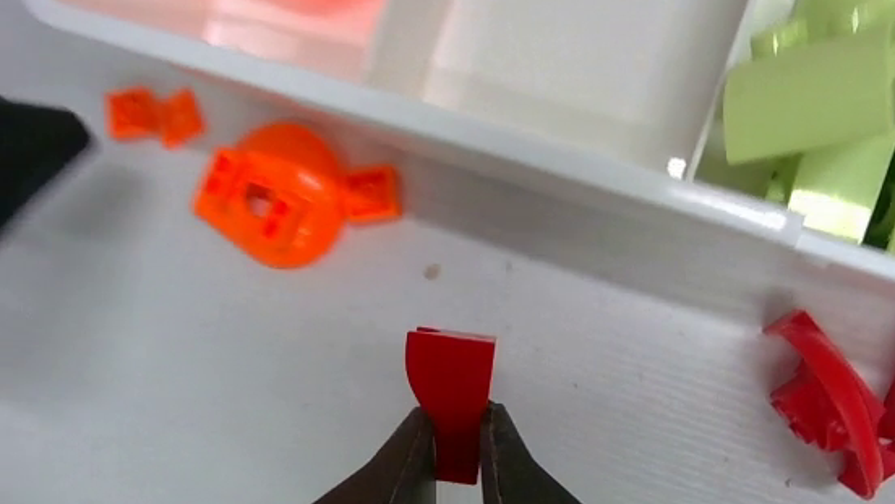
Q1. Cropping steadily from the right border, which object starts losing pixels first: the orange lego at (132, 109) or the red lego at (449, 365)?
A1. the red lego

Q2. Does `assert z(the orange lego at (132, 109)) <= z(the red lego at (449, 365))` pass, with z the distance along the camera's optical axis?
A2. no

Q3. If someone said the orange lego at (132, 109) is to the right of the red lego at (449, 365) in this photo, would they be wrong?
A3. yes

